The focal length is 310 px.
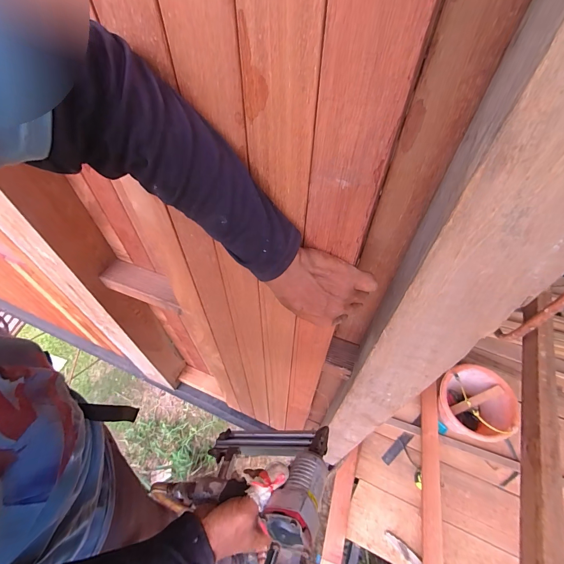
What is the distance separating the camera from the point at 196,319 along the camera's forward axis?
695mm

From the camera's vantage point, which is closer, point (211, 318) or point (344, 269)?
point (344, 269)

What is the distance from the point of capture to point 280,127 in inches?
10.69

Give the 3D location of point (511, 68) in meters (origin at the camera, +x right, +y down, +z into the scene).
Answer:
(0.150, -0.139, 0.199)

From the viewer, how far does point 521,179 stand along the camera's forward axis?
0.203 metres

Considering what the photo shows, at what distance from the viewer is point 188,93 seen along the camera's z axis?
0.281 metres

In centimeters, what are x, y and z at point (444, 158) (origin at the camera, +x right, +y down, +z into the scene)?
(16.8, -12.7, 31.5)

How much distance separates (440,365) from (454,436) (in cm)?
107.5

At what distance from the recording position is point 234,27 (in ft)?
0.744

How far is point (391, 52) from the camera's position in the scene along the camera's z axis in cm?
20.2

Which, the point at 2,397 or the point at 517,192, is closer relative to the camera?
the point at 517,192

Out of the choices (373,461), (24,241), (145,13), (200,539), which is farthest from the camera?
(373,461)

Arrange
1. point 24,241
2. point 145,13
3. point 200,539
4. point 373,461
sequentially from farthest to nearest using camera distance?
point 373,461
point 24,241
point 200,539
point 145,13

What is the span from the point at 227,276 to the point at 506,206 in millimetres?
375

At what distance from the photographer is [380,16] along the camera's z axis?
0.191 meters

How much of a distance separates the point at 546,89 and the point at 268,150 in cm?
20.3

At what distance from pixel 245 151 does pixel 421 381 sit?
395mm

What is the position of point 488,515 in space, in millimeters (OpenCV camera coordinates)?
(722, 817, 1069)

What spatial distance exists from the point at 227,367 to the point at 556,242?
781mm

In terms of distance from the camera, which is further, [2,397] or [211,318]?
[211,318]

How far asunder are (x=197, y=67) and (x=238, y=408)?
3.900ft

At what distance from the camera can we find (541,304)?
772mm

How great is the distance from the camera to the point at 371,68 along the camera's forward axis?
0.214 m
